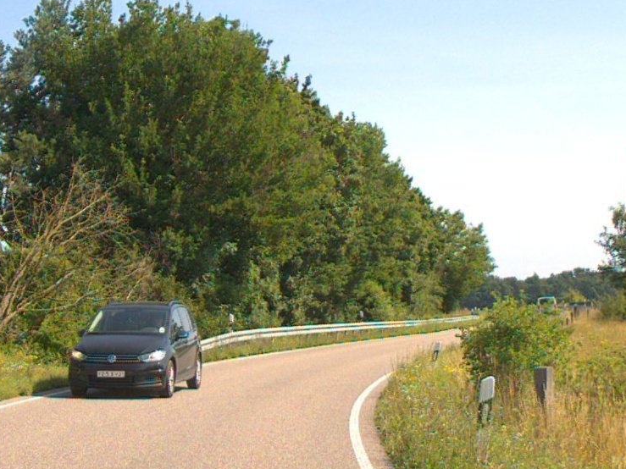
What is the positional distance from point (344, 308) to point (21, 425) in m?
58.9

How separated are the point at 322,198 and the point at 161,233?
14.3 meters

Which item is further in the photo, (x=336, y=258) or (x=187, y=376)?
(x=336, y=258)

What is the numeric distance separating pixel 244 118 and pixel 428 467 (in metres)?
37.2

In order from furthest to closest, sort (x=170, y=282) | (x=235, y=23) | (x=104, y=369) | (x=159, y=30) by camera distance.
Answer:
(x=235, y=23), (x=159, y=30), (x=170, y=282), (x=104, y=369)

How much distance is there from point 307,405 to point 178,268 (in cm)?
2760

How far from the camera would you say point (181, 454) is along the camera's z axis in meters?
14.2

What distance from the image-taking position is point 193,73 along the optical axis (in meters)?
48.2

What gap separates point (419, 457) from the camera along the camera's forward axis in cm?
1307

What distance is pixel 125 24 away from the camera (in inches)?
1937

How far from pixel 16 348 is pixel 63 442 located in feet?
60.5

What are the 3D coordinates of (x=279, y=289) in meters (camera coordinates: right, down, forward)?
(-1.47, 2.24, 59.15)

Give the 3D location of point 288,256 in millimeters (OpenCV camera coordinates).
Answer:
(-1078, 898, 58499)

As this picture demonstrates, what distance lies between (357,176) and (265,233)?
46.3 ft

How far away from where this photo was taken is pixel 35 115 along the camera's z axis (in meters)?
49.6

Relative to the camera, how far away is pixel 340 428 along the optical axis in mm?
17925

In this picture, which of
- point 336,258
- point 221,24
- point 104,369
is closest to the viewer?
point 104,369

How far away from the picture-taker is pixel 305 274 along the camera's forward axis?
6363cm

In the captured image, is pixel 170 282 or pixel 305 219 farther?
pixel 305 219

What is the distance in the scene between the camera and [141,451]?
1436 cm

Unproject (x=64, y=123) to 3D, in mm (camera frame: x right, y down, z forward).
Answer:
(-8869, -3807, 48659)

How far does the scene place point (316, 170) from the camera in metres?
52.3
